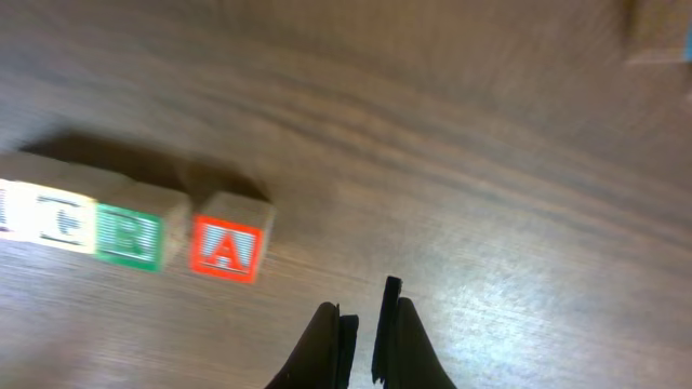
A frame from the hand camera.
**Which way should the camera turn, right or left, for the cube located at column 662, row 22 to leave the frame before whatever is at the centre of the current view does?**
left

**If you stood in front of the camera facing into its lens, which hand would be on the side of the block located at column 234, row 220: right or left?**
right

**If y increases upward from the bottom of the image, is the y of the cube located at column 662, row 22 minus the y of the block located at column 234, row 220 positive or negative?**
positive

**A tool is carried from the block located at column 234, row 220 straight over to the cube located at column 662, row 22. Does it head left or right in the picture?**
right

